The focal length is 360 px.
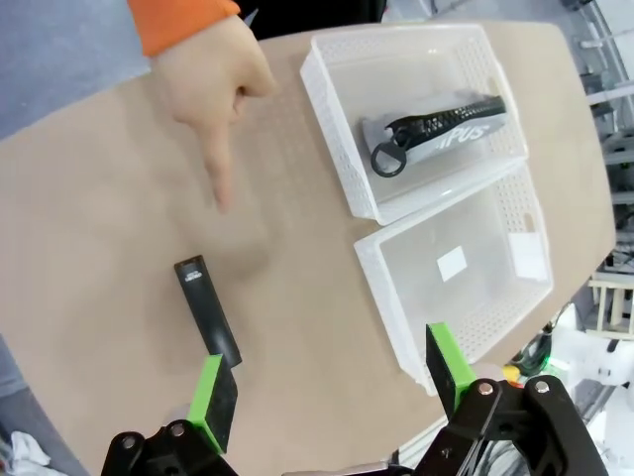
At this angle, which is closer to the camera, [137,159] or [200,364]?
[137,159]

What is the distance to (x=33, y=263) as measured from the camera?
0.30m

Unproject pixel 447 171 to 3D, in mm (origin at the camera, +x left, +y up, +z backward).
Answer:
(-185, 103, -486)

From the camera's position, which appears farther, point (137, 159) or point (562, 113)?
point (562, 113)

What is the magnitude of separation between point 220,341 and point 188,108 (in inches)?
8.46

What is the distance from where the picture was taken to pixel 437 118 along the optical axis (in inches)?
14.51

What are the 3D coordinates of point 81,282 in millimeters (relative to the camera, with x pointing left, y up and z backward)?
(251, -41, -324)

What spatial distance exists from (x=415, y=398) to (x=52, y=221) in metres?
0.53

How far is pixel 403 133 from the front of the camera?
14.50 inches

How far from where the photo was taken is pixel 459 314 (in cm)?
50.6

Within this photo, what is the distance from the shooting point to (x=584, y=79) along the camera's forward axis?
5.858ft

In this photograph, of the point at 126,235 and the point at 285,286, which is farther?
the point at 285,286

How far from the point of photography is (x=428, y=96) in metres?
0.47

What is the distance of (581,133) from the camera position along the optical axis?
648mm

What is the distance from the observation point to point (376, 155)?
1.236 ft

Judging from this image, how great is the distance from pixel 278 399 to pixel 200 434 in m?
0.34

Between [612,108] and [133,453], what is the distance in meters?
3.04
